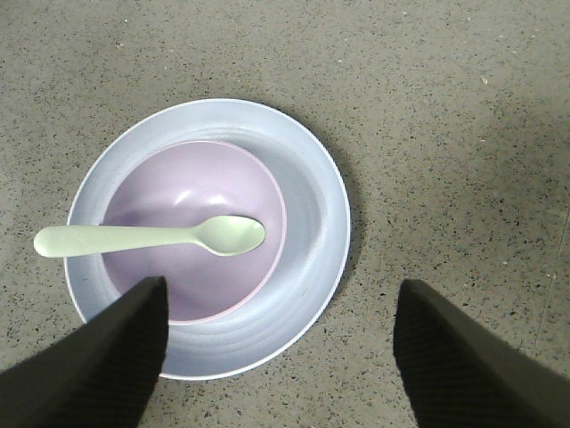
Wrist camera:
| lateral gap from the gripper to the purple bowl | 0.072 meters to the left |
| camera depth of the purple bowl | 0.356 meters |
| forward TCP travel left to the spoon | 0.202 meters |
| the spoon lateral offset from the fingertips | 0.042 meters to the left |
